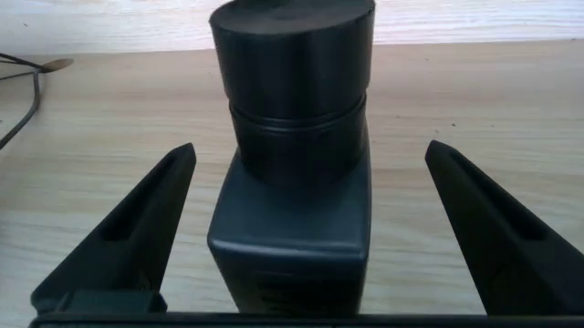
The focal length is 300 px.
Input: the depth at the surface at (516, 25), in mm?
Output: 307 mm.
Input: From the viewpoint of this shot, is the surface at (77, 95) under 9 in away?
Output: No.
